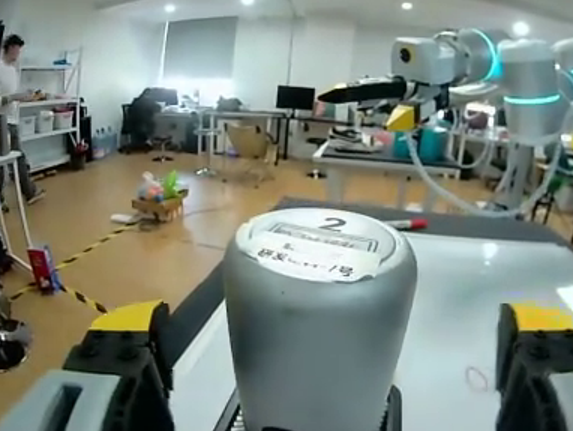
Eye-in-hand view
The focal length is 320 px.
Looking at this photo, is pixel <249, 120> or pixel <444, 9> farther from where the picture was taken?
pixel <249, 120>
Looking at this photo, is pixel <323, 120> or pixel <320, 186> farther from where the picture was taken?
pixel <323, 120>
Please tell me the depth of pixel <416, 20> as seen from the camera. (in m)
3.95 m
how far is it pixel <383, 191> to pixel <444, 9>
(in m)
2.74 m
